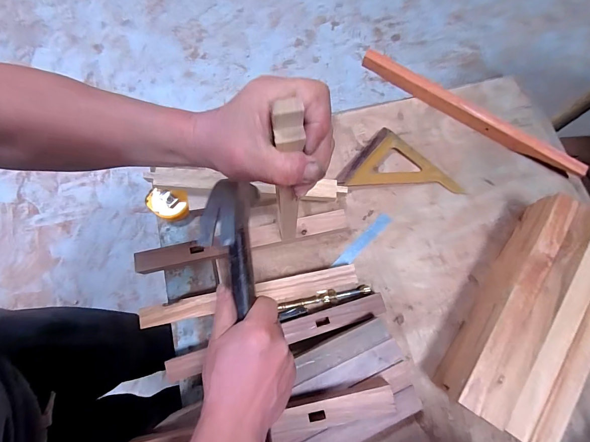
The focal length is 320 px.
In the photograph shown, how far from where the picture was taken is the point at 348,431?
15.69 inches

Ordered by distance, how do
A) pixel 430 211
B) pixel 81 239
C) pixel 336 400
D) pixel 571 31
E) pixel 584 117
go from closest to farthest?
pixel 336 400
pixel 430 211
pixel 81 239
pixel 584 117
pixel 571 31

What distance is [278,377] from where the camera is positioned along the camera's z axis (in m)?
0.288

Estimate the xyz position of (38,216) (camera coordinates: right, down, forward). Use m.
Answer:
(-1.048, -0.017, 1.292)

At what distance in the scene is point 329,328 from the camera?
462 millimetres

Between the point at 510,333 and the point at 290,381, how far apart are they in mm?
299

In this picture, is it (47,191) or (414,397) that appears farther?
(47,191)

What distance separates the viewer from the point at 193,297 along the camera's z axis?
471 mm

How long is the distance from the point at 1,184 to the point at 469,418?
69.18 inches

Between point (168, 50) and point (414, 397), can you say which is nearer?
point (414, 397)

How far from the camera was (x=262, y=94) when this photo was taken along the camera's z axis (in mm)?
218

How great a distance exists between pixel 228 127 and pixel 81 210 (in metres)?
1.358

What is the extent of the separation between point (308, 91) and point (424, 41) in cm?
162.5

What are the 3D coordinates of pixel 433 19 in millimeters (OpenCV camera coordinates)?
(674, -980, 1537)

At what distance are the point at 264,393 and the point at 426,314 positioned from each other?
0.318m

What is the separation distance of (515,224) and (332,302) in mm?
335

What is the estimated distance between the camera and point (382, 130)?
0.550 meters

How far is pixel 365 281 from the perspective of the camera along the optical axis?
50.1 centimetres

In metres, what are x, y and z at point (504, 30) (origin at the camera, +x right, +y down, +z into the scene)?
(0.960, -0.872, 1.448)

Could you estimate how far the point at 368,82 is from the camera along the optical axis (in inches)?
57.28

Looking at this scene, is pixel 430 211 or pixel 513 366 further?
pixel 430 211

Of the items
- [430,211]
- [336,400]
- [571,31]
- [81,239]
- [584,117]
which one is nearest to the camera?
[336,400]

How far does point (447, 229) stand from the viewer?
530 millimetres
